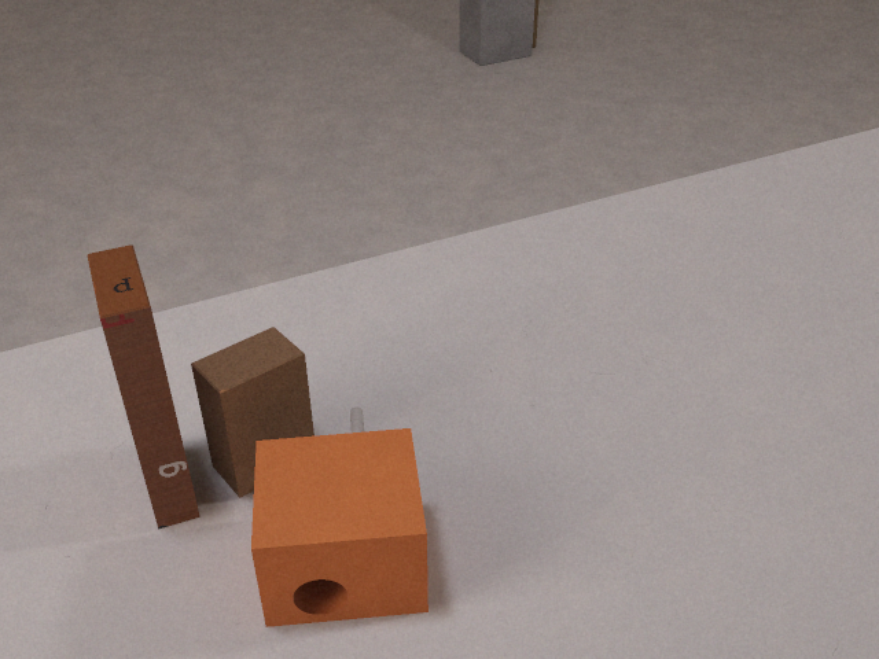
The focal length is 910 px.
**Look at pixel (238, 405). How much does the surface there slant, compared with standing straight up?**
~0 degrees

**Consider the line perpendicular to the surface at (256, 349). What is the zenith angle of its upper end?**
~0 degrees

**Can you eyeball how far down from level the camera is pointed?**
~36 degrees

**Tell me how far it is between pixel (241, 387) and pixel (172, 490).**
~0.06 m

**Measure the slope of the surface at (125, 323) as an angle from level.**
~90 degrees

